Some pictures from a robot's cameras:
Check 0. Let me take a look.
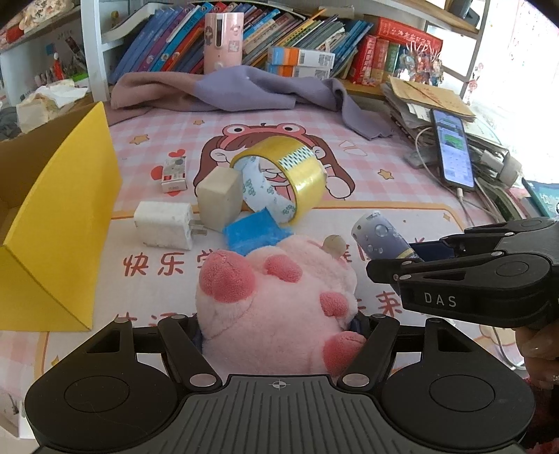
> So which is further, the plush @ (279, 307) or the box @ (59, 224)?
the box
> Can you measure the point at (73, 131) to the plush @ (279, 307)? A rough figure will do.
9 inches
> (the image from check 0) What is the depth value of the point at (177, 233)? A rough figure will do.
9 inches
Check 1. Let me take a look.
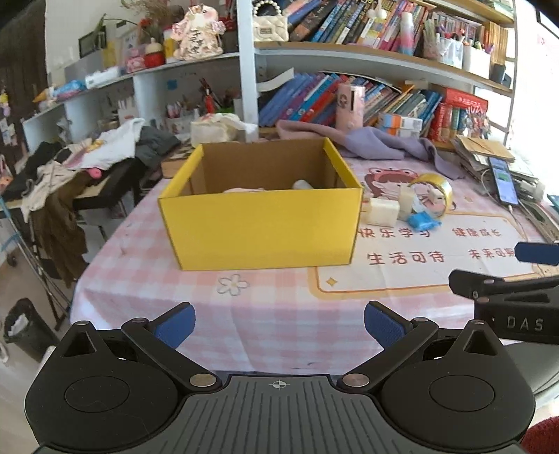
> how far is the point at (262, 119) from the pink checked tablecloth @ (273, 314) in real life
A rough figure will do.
27 inches
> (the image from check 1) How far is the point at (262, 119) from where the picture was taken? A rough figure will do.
31 inches
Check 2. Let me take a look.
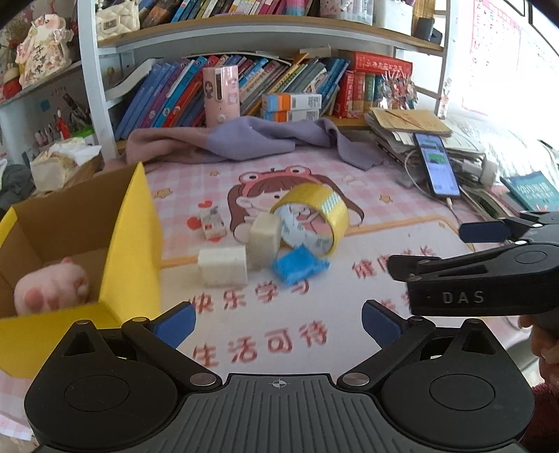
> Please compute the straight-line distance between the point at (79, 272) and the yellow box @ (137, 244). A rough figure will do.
4 inches
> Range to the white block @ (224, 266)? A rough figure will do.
11 inches
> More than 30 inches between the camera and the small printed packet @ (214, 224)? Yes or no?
no
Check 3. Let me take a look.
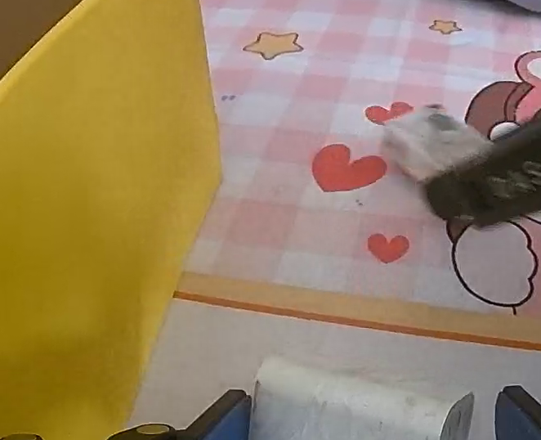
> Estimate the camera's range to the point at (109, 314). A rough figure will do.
7 inches
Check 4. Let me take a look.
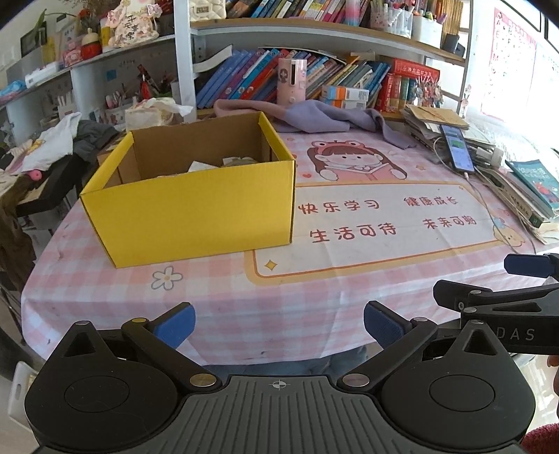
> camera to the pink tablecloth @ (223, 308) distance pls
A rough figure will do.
11 inches
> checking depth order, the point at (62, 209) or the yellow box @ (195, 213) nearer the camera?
the yellow box @ (195, 213)
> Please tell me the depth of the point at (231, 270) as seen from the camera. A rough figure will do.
12 inches
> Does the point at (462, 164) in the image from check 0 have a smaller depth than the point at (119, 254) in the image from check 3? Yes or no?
no
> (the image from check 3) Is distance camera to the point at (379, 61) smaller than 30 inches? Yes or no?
yes
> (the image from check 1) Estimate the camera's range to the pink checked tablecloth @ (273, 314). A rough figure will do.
12 inches
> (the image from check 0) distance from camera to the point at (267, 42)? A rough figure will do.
19 inches
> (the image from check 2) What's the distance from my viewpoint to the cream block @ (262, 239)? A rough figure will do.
11 inches
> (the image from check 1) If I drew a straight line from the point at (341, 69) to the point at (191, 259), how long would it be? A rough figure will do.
35 inches
